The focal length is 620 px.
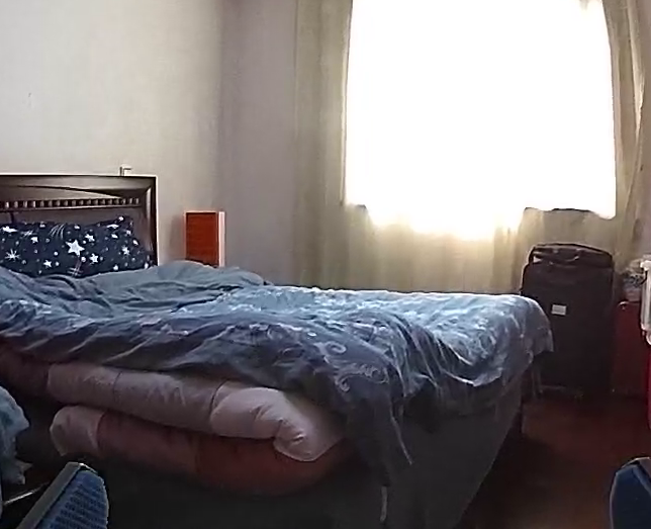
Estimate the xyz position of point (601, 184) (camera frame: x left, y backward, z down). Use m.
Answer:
(-1.433, -2.983, -0.427)

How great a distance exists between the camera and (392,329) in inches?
39.99

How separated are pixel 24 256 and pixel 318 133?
1983mm

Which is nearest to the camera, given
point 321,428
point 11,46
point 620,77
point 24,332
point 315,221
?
point 321,428

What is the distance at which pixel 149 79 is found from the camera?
334.7 cm

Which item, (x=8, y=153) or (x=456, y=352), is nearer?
(x=456, y=352)

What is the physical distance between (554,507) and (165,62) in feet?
10.103

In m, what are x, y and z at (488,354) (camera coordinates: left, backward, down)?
(-0.423, -1.558, 0.233)

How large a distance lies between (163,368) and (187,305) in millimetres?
1372

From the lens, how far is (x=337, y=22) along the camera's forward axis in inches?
140.82

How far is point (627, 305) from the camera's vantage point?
2729 millimetres

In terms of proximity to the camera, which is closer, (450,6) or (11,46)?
(11,46)

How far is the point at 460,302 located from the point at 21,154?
2.055 m

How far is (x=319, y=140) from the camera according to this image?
3.669 m

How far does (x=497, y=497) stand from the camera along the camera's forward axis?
6.200 ft

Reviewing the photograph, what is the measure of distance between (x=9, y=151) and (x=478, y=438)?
2.313m

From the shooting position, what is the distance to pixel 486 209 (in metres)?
3.261

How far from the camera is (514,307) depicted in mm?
1992

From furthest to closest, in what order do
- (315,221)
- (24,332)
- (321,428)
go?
(315,221) → (24,332) → (321,428)

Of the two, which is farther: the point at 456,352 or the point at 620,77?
the point at 620,77

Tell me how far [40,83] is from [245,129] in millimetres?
1510

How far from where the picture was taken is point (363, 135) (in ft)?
11.615

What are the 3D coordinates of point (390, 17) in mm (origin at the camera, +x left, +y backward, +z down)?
(-369, -3417, -1448)
